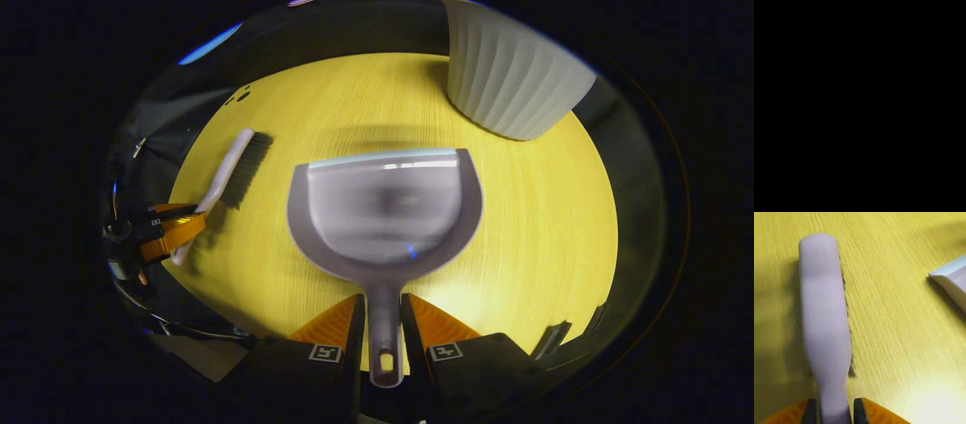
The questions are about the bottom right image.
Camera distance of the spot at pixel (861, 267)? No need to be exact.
9 inches
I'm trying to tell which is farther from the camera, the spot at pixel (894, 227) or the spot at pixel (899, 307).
the spot at pixel (894, 227)
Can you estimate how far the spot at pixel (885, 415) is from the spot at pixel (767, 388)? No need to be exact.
4 inches
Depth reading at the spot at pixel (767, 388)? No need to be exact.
7 inches
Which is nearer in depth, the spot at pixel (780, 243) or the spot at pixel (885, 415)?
the spot at pixel (885, 415)
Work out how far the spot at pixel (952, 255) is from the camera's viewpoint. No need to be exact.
9 inches
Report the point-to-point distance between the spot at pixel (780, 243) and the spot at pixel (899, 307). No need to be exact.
6 inches
